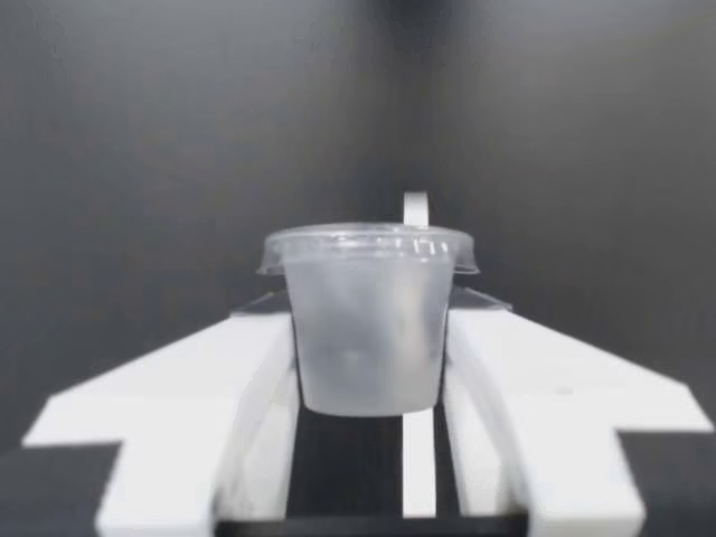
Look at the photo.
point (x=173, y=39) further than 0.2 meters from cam yes
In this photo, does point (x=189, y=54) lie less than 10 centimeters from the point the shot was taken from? no
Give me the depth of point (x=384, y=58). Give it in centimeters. 24.6 centimeters
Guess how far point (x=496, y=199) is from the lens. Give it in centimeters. 23.6 centimeters
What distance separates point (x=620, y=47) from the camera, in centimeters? 24.3 centimeters
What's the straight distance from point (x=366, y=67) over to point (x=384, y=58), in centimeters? 0.7 centimeters
